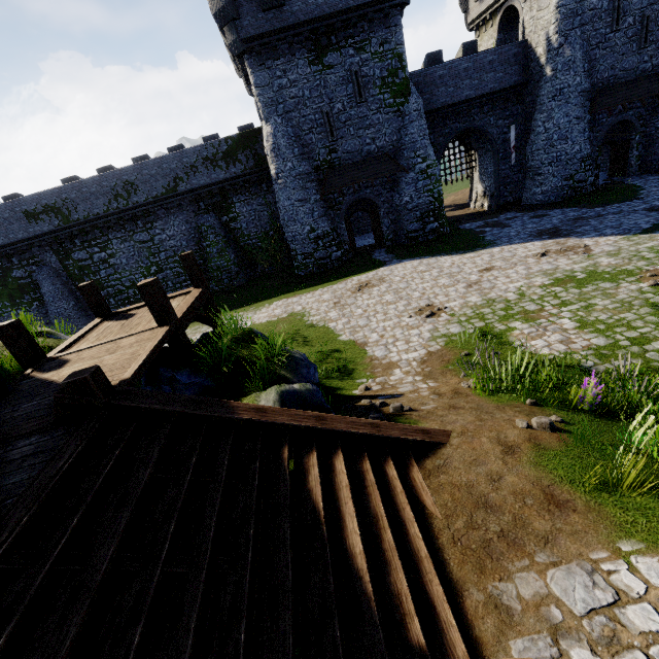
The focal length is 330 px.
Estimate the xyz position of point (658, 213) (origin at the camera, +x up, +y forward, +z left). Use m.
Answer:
(5.88, 16.72, -16.69)

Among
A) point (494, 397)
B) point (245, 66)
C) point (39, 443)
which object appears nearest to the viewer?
point (39, 443)

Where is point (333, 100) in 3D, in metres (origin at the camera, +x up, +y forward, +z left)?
(14.76, 21.23, -0.23)

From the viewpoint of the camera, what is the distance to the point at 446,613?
312cm

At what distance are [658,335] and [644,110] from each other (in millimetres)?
26294

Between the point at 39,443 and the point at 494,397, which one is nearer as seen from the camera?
the point at 39,443

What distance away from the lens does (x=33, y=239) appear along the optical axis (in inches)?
969

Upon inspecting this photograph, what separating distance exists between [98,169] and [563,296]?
33.3m

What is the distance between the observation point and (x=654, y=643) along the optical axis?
273 cm

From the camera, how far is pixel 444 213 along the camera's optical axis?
80.8 ft

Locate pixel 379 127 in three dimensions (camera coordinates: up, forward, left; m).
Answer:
(13.61, 22.17, -3.36)

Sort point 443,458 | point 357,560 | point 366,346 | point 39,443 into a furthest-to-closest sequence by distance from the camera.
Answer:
point 366,346, point 443,458, point 39,443, point 357,560

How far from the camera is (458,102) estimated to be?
24.6 m

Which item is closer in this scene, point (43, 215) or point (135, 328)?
point (135, 328)

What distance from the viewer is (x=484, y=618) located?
3.12 meters

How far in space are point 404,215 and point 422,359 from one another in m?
16.9

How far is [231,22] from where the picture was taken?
734 inches

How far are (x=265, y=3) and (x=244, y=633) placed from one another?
25980 millimetres

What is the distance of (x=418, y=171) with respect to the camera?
23.0 metres

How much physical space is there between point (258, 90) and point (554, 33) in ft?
64.6

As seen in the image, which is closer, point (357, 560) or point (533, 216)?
point (357, 560)

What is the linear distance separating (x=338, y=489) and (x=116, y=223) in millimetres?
28398

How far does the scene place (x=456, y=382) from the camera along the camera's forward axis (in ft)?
28.5
